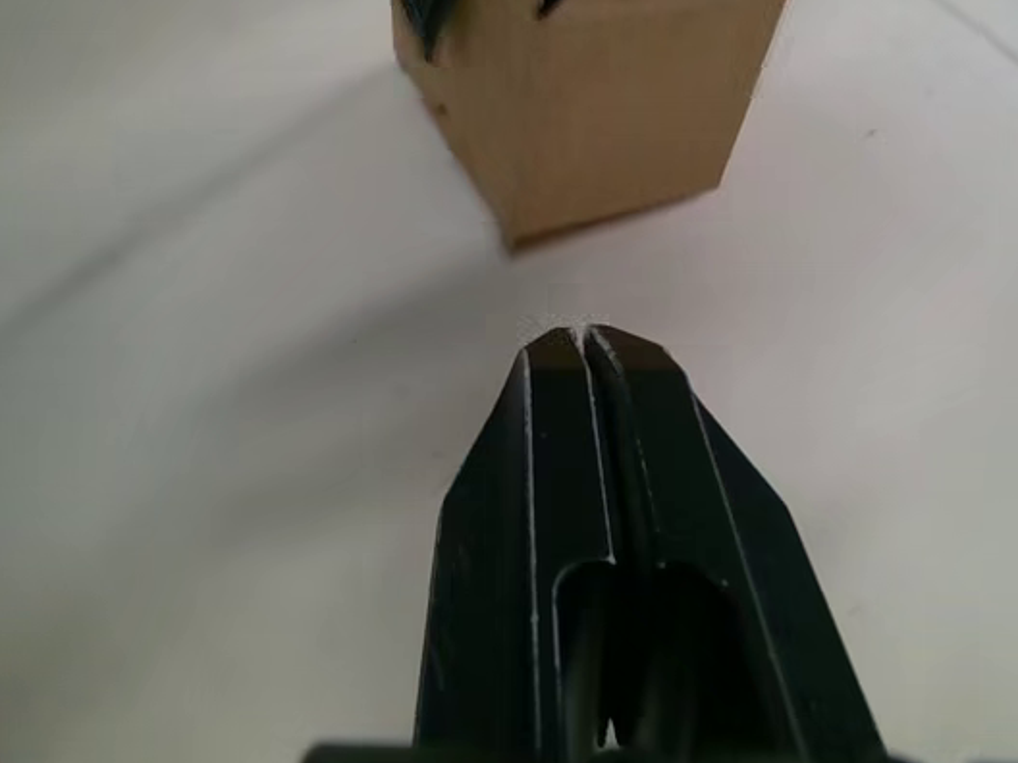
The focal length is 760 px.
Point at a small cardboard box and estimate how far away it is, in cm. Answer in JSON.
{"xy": [583, 43], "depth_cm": 16.3}
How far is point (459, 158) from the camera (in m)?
0.219
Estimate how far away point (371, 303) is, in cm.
19.2
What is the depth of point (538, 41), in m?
0.159
